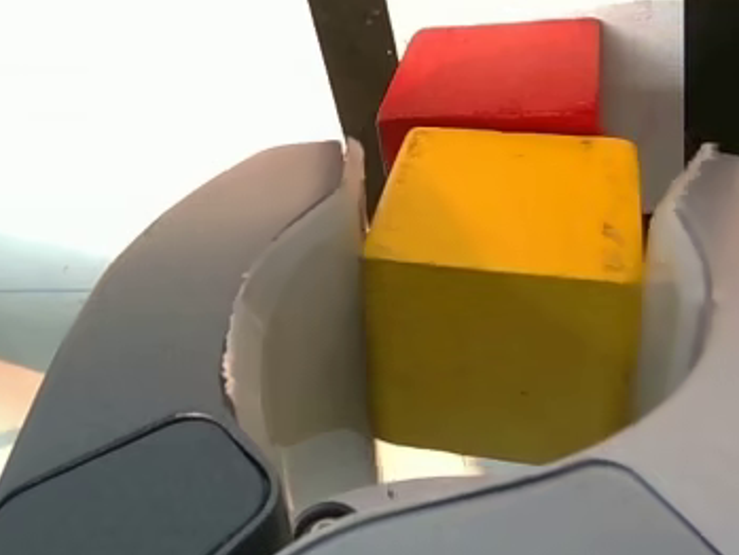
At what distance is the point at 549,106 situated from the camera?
144mm

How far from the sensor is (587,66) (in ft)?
0.50

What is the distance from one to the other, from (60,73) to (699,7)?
15.5 centimetres

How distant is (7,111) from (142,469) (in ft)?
0.60

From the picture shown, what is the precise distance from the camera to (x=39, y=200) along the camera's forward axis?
0.797 feet

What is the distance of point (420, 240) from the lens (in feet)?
0.38

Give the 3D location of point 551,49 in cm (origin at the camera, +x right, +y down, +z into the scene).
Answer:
(3.6, -4.5, 16.2)

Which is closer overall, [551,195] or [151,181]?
[551,195]

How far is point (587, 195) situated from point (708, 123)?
7.6 centimetres

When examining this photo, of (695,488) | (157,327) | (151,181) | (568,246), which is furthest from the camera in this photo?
(151,181)

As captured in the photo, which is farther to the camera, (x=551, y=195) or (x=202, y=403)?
(x=551, y=195)

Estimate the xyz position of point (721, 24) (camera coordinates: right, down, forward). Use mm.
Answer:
(71, -51, 165)

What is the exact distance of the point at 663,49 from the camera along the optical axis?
17.1 centimetres

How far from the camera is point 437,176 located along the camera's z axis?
0.13 m

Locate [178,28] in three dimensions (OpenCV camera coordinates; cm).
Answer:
(-4.6, -6.0, 19.4)

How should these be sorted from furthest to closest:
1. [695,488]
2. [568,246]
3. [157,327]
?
[568,246] > [157,327] > [695,488]

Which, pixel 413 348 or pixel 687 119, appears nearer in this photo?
pixel 413 348

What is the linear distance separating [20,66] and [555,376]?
0.17m

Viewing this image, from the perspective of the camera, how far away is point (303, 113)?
0.662 feet

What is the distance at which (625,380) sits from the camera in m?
0.11

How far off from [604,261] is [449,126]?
0.05 metres

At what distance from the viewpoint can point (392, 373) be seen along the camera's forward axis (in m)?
0.12

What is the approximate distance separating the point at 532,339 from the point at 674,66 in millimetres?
90
